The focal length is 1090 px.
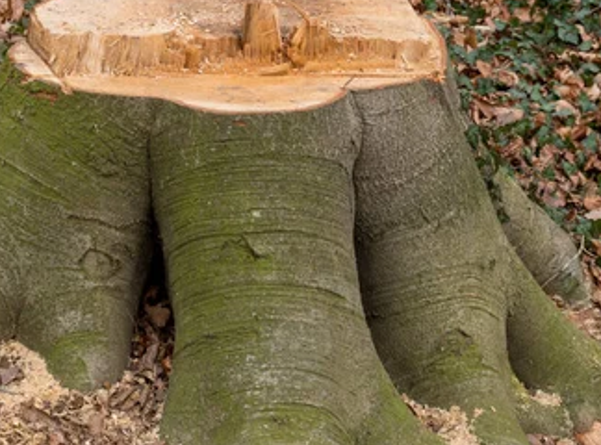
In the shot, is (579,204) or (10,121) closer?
(10,121)

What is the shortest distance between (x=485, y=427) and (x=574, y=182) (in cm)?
207

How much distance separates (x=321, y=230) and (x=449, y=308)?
592 millimetres

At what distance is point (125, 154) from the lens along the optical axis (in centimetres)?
315

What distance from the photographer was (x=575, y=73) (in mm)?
5837

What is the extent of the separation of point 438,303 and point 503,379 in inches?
12.6

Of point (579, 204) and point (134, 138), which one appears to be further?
point (579, 204)

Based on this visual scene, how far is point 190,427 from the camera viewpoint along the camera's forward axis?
3037 millimetres

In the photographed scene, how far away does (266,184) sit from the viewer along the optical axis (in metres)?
3.07

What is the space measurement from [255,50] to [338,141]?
457 millimetres

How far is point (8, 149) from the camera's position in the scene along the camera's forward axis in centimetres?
324

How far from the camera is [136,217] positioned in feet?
10.7

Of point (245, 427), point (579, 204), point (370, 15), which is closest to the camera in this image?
point (245, 427)

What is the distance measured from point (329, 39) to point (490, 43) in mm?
2733

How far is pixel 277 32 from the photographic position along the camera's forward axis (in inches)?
133

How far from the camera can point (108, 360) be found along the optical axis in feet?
10.7

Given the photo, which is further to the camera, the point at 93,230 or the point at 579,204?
the point at 579,204

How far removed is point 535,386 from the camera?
3792mm

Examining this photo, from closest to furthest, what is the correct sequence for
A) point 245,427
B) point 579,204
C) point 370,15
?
point 245,427
point 370,15
point 579,204

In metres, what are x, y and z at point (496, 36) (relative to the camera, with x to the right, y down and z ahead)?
(1.11, -1.06, 6.08)

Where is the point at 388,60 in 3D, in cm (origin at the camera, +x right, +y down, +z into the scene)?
(28, -51, 341)

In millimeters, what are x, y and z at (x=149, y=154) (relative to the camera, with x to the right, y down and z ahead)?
(-439, -197, 3157)

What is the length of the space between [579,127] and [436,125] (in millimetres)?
2176
